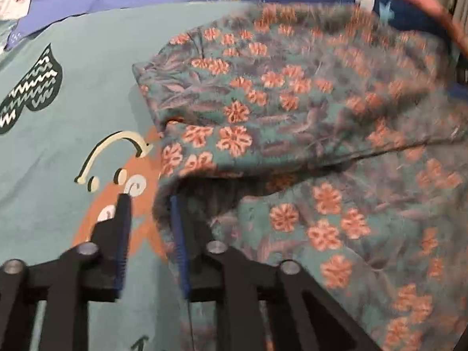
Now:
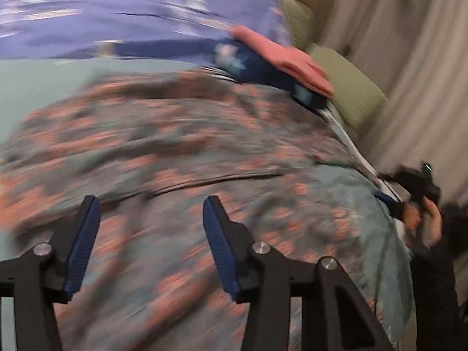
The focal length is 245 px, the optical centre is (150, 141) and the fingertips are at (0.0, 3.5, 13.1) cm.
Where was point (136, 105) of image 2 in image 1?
[314, 39]
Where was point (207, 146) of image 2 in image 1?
[411, 99]
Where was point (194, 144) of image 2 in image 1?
[397, 94]
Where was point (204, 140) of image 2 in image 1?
[402, 90]
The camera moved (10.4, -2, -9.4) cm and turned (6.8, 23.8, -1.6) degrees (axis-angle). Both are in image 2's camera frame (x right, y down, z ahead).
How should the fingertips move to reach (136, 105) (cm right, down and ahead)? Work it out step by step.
Match in image 1: (314, 39)
Lens distortion: too large to triangulate
Estimated depth ≈ 36.7 cm
Right of the camera = (x - centre x) · depth / focal length = (136 - 150) · 36.7 / 245 = -2.1 cm
Down from the camera = (y - centre y) · depth / focal length = (105 - 141) · 36.7 / 245 = -5.4 cm
Offset = (right, down, depth) - fingertips = (-2.1, -5.4, 36.7) - (0.0, 3.5, 13.1) = (-2.1, -8.9, 23.6) cm
Between the fingers? no
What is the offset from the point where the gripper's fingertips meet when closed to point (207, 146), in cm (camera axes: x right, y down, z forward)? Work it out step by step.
Match in image 1: (411, 99)
Lens distortion: too large to triangulate
Estimated depth ≈ 31.9 cm
Right of the camera ≈ 7.6 cm
Down from the camera ≈ 0.7 cm
Offset = (right, down, depth) - fingertips = (7.6, 0.7, 31.9) - (0.0, 3.5, 13.1) = (7.6, -2.8, 18.8) cm
Between the fingers? no
